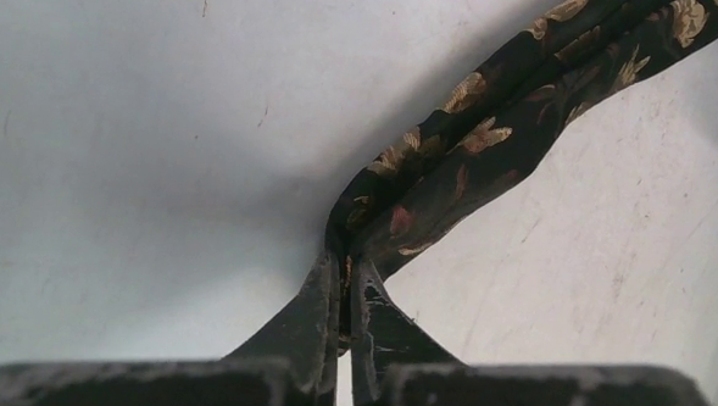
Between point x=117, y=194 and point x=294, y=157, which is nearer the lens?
point x=117, y=194
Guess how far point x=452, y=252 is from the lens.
approx. 19.8 cm
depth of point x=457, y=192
approx. 16.3 cm
